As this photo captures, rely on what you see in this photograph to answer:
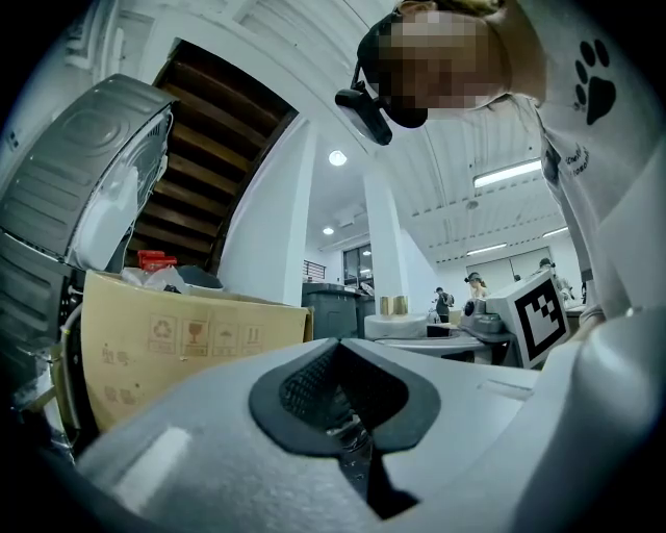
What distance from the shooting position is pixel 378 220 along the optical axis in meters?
1.435

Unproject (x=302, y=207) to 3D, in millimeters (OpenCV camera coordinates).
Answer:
(-178, -303, 809)

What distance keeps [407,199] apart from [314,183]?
9.054 feet

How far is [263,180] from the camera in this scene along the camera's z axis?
142.7 cm

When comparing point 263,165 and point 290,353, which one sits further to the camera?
point 263,165

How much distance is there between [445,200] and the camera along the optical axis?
2289 millimetres

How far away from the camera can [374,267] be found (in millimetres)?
1346

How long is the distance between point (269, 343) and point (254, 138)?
1644 mm

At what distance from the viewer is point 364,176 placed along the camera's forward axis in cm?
169.5

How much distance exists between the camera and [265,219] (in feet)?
3.305

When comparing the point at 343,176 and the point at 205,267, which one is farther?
the point at 343,176

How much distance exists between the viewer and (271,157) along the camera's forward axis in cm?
156.8

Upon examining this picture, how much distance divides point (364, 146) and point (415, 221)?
2.043 metres

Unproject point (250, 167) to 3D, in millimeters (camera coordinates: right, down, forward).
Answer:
(-834, -951, 1291)

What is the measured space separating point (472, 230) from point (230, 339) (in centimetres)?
469.8

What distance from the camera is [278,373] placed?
0.060 meters

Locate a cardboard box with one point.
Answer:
(177, 343)

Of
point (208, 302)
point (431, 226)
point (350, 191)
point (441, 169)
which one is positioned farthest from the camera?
point (350, 191)
